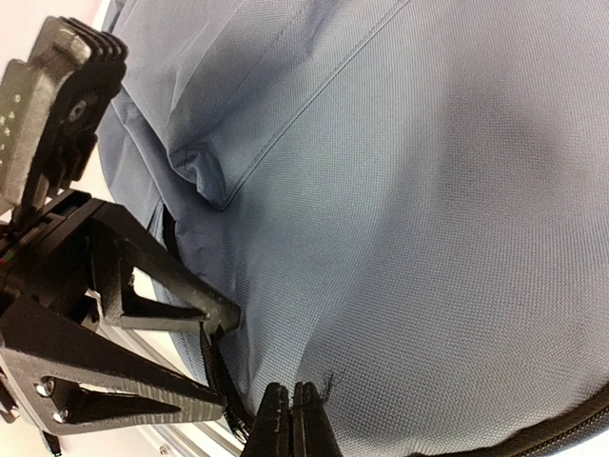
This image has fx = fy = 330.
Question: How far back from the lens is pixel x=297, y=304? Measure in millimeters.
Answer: 133 mm or so.

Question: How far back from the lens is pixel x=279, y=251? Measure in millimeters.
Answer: 160 mm or so.

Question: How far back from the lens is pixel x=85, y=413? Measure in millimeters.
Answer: 96 mm or so.

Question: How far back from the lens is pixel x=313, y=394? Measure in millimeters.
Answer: 82 mm or so.

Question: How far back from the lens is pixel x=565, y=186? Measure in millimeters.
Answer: 93 mm or so.

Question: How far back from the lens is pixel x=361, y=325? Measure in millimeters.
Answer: 111 mm or so.

